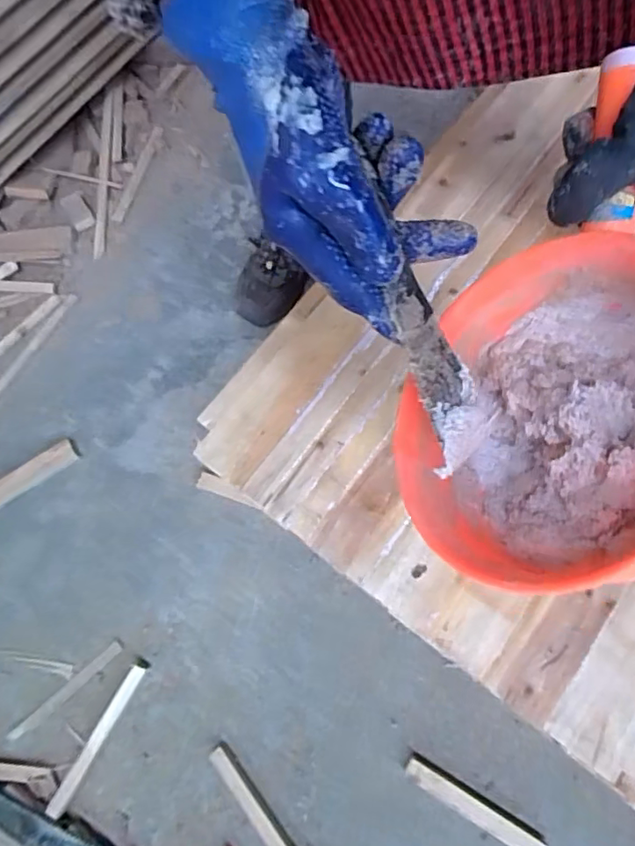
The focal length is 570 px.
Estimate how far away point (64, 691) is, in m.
0.732
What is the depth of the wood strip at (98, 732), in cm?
70.5
